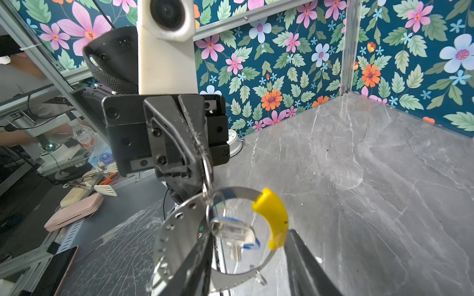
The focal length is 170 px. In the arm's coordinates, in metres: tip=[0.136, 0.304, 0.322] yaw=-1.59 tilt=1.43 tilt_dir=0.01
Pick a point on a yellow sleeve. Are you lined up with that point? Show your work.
Yellow sleeve: at (272, 217)
Spot straight below the gripper: (246, 237)
Offset right in the picture: about 0.015 m
Offset up in the picture: about 0.014 m
Picture right, in the arm's axes = (cos(yaw), sin(yaw)) = (cos(-1.59), sin(-1.59)) = (-0.019, -1.000)
Picture up, in the arm's axes = (-sin(yaw), cos(yaw)) = (1.000, -0.019)
Move = offset right * picture right + offset up * picture up = 0.015 * (-0.019, -1.000) + 0.014 * (1.000, -0.019) = (0.014, -0.015) m
Target = tip + move = (0.136, 0.304) + (0.014, -0.015) = (0.150, 0.289) m
Length of the move = sqrt(0.014^2 + (-0.015)^2) = 0.021 m
Lined up (within 0.02 m)? 0.021 >= 0.02, so no
